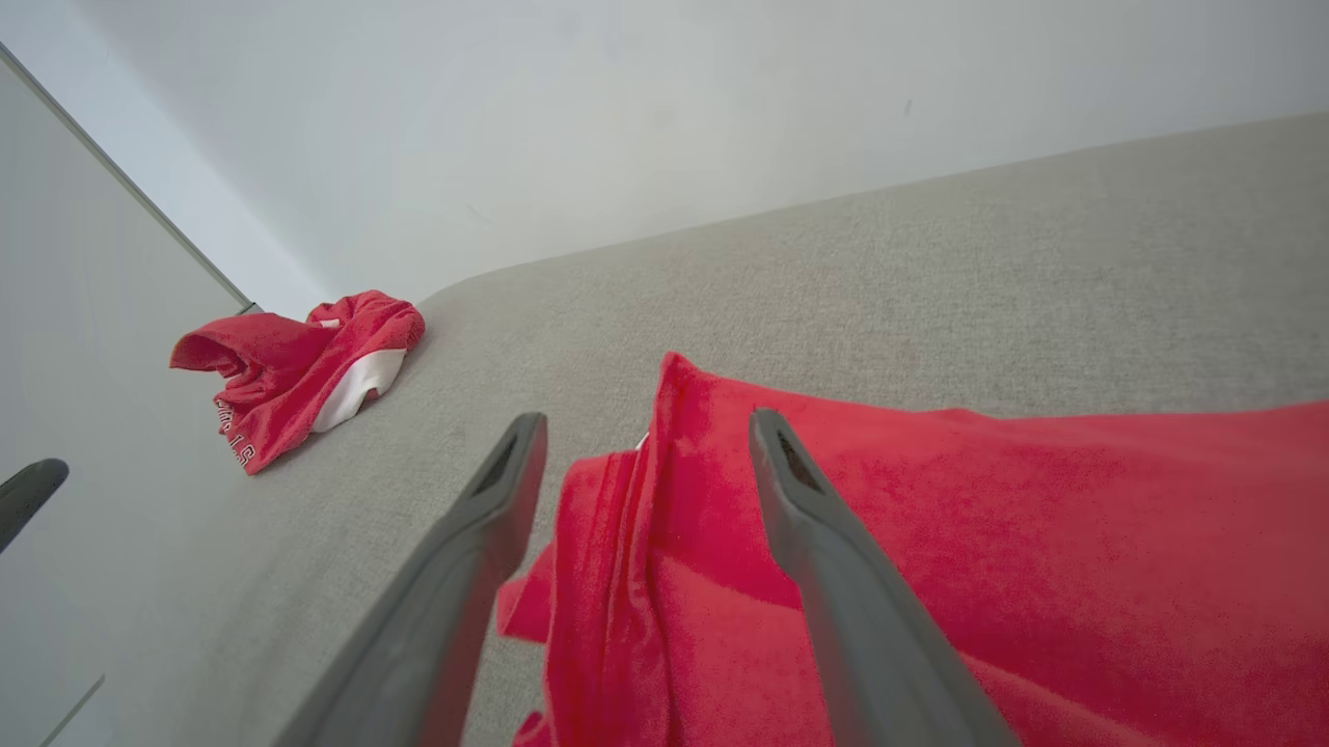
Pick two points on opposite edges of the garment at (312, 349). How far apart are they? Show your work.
Real size ~ 17.1 cm
Edge pixels: (216, 406), (398, 299)
Size in the image = sqrt((398 - 216)**2 + (406 - 299)**2) = 211 px
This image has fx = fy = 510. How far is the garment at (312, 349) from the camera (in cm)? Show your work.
Depth = focal length * real size / size in the image = 510 * 17.1 / 211 = 41.3 cm
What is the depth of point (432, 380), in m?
0.380
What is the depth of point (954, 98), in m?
0.433
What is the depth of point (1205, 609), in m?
0.101
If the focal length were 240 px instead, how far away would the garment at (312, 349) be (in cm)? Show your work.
Depth = focal length * real size / size in the image = 240 * 17.1 / 211 = 19.5 cm
